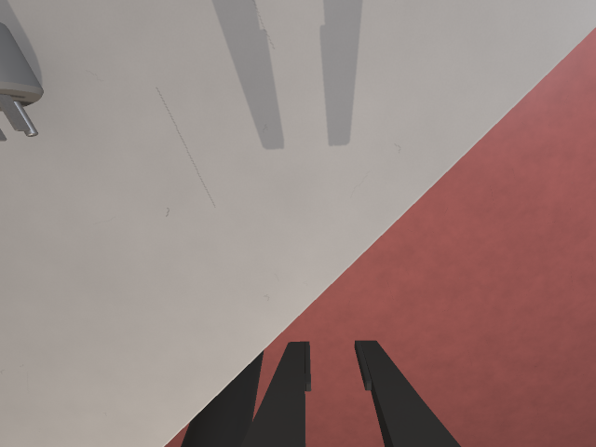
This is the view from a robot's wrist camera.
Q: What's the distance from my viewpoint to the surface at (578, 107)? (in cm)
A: Around 70.9 cm.
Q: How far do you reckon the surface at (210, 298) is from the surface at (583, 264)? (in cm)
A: roughly 110.1 cm
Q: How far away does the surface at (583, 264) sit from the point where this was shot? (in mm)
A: 837 mm.
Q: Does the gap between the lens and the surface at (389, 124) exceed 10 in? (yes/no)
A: no
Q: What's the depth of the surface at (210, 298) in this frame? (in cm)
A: Around 17.9 cm.
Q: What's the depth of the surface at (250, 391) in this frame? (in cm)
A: About 45.8 cm.
